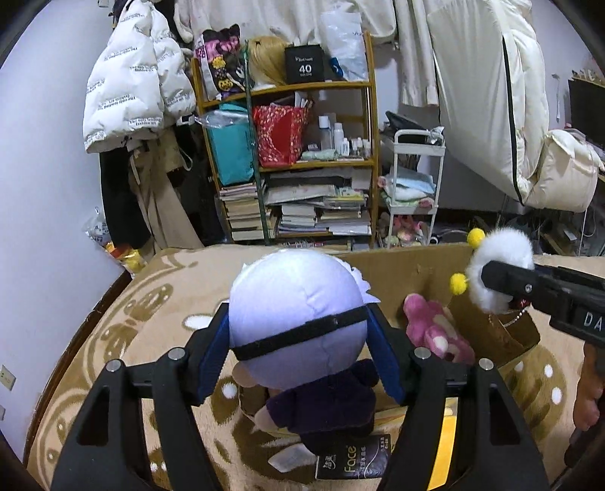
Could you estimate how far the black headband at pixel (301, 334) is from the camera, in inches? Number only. 3.2
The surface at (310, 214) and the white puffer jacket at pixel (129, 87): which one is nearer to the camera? white puffer jacket at pixel (129, 87)
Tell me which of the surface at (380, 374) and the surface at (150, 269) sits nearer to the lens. surface at (380, 374)
